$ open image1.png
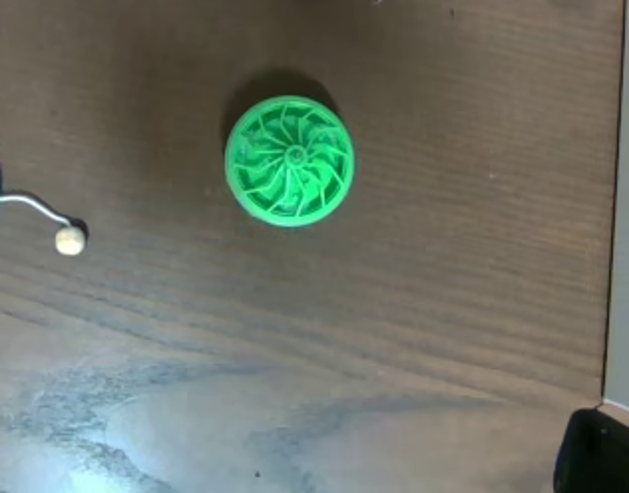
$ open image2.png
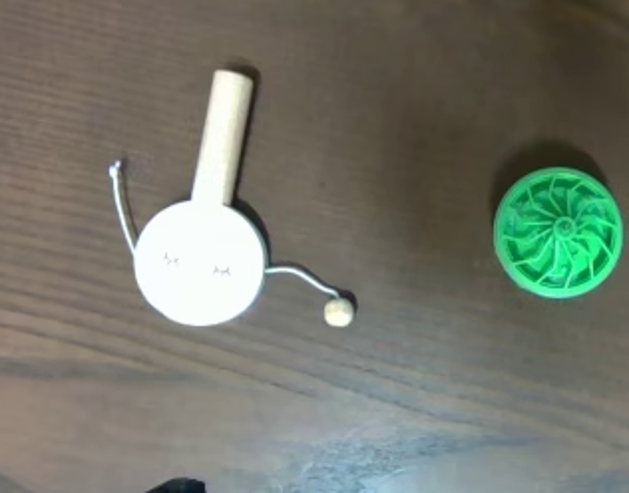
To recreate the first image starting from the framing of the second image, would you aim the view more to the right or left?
right
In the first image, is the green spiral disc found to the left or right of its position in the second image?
left
